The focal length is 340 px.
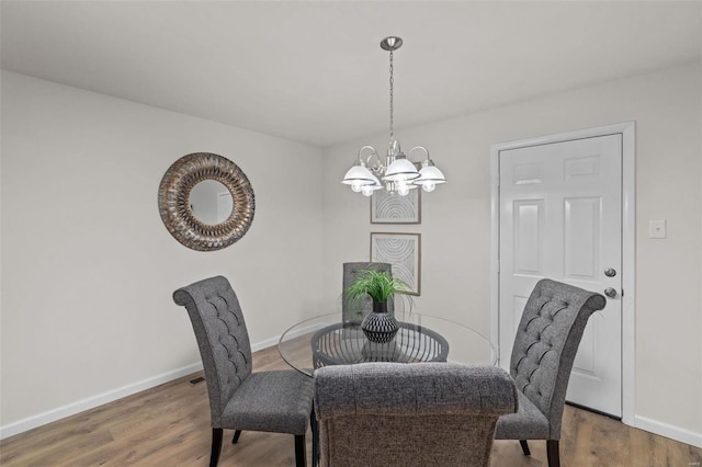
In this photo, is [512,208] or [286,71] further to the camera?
[512,208]

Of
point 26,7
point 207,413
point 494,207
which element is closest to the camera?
point 26,7

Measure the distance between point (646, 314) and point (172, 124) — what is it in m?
3.89

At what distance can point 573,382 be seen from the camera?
101 inches

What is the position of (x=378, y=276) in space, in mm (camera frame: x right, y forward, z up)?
(155, 1896, -240)

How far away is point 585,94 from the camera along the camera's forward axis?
2.48 metres

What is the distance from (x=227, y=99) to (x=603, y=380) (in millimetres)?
3493

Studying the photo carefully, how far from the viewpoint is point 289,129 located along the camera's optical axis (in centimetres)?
358

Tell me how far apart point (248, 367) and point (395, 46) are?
203 centimetres

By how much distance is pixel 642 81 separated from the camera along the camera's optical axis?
227 cm

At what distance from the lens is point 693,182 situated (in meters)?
2.10

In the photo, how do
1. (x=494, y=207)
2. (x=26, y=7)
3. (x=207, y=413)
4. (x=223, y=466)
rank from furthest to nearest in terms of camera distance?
(x=494, y=207) > (x=207, y=413) > (x=223, y=466) > (x=26, y=7)

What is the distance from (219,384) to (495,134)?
276cm

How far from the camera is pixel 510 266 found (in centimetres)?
286

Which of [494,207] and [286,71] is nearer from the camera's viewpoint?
[286,71]

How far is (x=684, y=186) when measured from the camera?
2.12 m

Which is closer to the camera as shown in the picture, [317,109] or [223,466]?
[223,466]

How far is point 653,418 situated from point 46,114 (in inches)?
179

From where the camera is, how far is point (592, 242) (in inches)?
96.8

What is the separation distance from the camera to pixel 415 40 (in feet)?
6.02

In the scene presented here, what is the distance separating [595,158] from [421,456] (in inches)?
96.6

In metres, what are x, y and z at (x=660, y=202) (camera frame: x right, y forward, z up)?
(1.99, 2.20, 0.20)

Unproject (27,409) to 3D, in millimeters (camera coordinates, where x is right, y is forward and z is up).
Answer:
(-2170, 2299, -1183)
